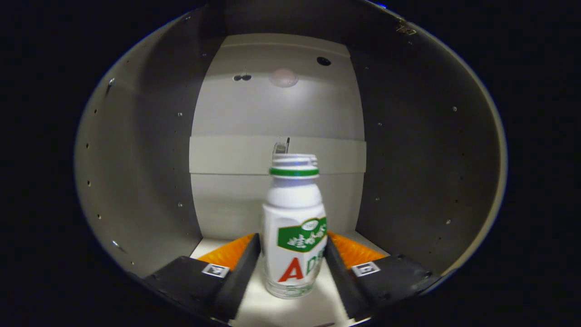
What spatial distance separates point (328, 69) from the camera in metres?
0.267

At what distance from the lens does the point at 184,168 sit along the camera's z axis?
219 millimetres

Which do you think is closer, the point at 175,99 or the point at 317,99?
the point at 175,99

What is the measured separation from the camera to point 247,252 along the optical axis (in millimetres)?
93

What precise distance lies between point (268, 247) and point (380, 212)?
0.233m

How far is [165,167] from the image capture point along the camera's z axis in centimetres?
15.6

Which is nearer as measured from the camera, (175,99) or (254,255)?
(254,255)

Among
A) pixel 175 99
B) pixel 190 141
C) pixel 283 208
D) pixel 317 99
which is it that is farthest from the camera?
pixel 317 99

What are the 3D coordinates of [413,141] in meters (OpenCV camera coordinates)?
(0.186, -0.040, 0.156)

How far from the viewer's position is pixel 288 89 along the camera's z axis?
25.8 cm

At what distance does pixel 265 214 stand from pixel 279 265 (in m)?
0.054

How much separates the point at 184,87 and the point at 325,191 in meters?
0.349

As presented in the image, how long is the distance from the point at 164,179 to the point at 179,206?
6.5 centimetres

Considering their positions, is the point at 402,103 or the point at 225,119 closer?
the point at 402,103

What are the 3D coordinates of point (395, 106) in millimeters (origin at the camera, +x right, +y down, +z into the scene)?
(183, -116, 181)

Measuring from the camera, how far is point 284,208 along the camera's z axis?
95mm

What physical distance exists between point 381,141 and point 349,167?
90 mm

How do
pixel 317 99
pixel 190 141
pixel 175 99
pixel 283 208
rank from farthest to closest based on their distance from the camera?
pixel 317 99
pixel 190 141
pixel 175 99
pixel 283 208

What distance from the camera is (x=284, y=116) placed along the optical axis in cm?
26.0

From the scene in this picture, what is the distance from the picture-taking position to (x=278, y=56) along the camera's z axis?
25.0 centimetres

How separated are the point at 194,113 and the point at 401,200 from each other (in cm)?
42.2

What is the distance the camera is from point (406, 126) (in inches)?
6.58

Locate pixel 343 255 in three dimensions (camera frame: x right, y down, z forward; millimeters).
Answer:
(42, 80, 87)
